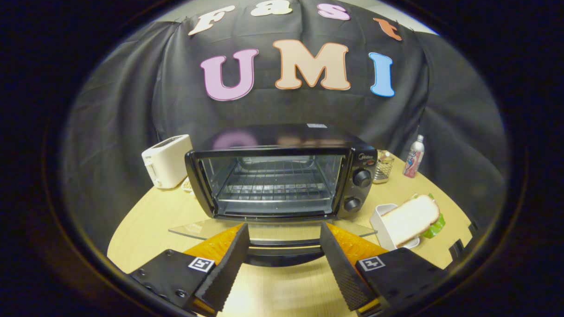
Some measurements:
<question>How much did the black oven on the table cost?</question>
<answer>I can't tell its price from the photo.</answer>
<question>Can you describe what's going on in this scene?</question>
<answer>A two-fingered gripper with black and orange parts is pointed at a kitchen-like setup on a light wooden table. A black appliance sits in the middle, with a white appliance, a bottle and some bread-like food around it. Dark cloth hangs behind, decorated with colorful letters.</answer>
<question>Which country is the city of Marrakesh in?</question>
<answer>Marrakesh is in Morocco.</answer>
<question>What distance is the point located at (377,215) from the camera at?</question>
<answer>25.4 centimeters</answer>
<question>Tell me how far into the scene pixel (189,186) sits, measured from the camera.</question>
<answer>40.8 centimeters</answer>
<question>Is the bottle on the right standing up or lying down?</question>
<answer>Standing upright.</answer>
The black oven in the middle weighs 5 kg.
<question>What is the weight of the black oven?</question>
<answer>The black oven weighs 5 kg.</answer>
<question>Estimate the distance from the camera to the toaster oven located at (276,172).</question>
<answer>42.5 centimeters</answer>
